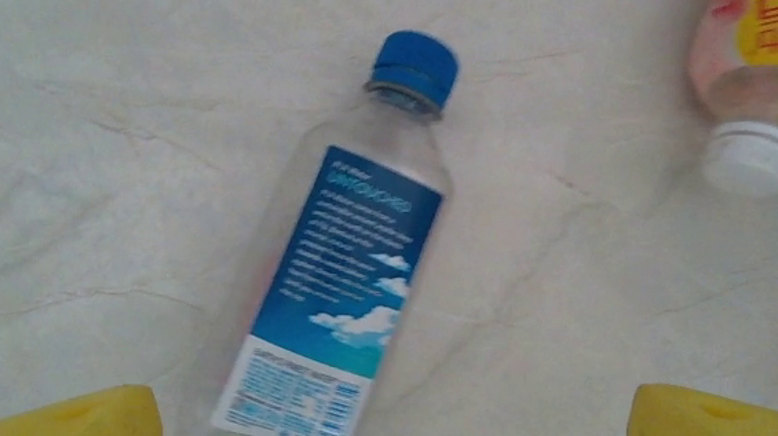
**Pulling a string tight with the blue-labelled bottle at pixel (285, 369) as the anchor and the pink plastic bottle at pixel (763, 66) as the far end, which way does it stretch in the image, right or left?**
right

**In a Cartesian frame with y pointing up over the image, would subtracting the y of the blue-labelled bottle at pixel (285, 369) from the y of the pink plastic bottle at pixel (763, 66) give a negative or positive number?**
positive

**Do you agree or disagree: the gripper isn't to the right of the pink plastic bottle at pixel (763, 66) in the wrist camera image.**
agree

